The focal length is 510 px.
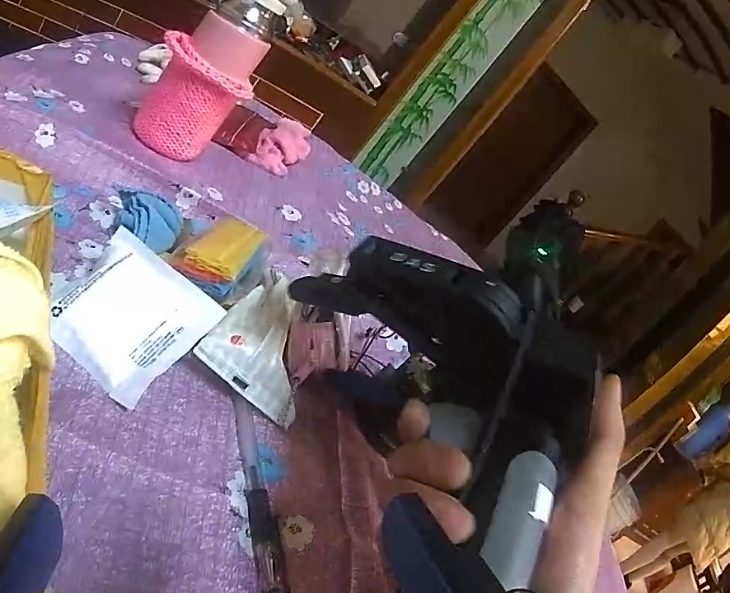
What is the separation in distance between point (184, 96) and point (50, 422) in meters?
0.33

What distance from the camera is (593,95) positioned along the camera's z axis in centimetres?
366.0

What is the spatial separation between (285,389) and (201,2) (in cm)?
108.5

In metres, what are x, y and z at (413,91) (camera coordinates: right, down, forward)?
(0.160, -0.567, 1.335)

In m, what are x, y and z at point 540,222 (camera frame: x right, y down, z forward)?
(1.230, -0.520, 3.338)

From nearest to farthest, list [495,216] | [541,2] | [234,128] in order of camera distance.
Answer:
[234,128] < [541,2] < [495,216]

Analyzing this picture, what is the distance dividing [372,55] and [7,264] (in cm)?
137.2

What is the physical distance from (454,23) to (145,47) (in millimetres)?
867

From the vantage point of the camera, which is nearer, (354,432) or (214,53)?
(354,432)

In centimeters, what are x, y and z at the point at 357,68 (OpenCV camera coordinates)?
(1.3, -59.8, 125.1)

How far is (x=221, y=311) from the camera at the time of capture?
257mm

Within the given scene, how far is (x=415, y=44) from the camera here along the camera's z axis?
4.216 ft

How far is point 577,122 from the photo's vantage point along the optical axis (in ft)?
12.60

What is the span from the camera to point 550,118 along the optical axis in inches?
150.30

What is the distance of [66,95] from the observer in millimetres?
388

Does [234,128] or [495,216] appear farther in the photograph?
[495,216]

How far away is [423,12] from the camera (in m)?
1.28

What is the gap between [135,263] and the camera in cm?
24.1

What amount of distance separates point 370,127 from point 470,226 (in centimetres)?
304.6

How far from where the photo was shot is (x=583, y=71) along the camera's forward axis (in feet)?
11.66

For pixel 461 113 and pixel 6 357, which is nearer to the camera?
pixel 6 357

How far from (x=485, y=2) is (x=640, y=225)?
3.27m

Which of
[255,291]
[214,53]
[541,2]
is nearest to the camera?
[255,291]
